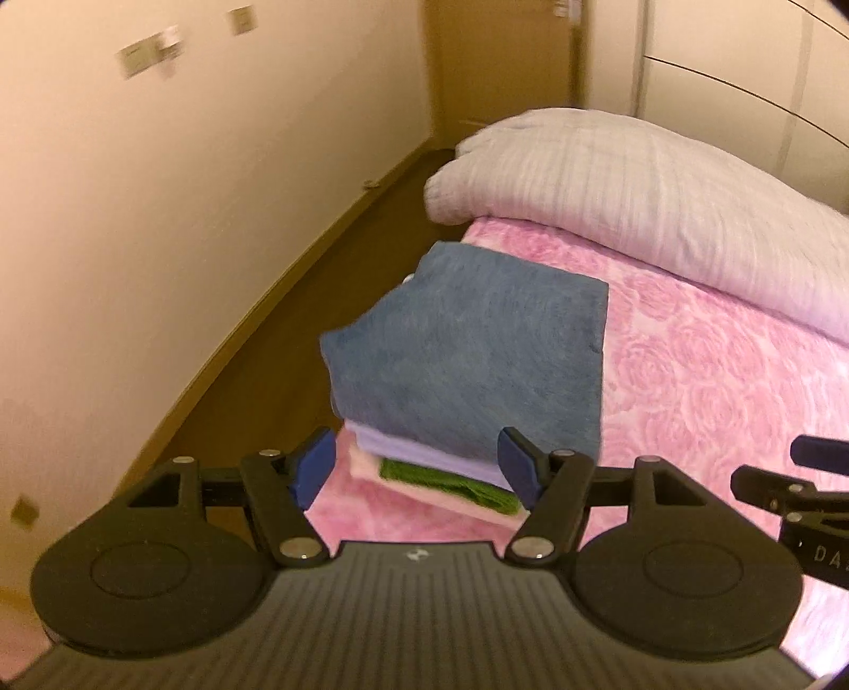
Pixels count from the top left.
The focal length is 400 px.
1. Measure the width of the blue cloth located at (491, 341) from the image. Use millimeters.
Looks like 273 mm.
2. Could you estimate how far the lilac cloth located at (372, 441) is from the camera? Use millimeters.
Roughly 400 mm.
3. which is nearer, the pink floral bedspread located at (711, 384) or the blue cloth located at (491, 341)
The blue cloth.
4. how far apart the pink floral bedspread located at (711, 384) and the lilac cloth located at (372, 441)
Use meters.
Looks like 0.556 m.
